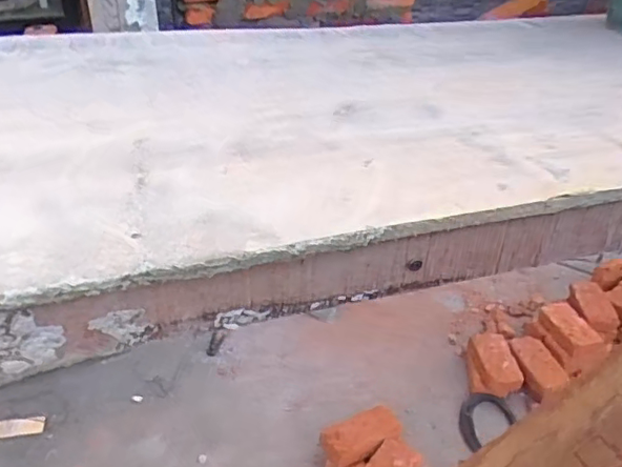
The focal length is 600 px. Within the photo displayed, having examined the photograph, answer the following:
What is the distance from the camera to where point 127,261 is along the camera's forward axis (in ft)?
0.822

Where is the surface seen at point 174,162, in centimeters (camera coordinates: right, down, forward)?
(-7.4, -3.9, 32.8)

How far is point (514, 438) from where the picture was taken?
14.66 inches

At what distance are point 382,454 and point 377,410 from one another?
14.8 centimetres

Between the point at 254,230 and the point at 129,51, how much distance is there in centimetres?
31.3

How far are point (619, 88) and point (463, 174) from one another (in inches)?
8.86

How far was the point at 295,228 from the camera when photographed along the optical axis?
0.275 m

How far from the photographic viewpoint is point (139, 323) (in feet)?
0.873

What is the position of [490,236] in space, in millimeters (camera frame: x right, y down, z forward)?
(92, 1, 304)

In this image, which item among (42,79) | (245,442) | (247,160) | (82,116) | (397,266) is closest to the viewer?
(397,266)

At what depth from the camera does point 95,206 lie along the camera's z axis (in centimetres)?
29.0

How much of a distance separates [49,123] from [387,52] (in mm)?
296

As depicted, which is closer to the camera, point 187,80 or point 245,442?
point 187,80

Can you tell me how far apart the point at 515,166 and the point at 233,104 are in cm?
18.9

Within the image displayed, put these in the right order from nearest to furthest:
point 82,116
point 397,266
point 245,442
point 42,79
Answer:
1. point 397,266
2. point 82,116
3. point 42,79
4. point 245,442

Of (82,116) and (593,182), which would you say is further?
(82,116)

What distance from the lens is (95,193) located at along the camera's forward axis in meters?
0.299

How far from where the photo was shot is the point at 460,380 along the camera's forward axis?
1.757 m

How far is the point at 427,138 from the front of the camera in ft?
1.195

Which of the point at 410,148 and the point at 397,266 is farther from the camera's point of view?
the point at 410,148

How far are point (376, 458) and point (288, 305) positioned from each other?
1293mm

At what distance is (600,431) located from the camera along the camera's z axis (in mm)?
333

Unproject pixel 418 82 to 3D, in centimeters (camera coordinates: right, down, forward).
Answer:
(8.3, -11.7, 46.4)
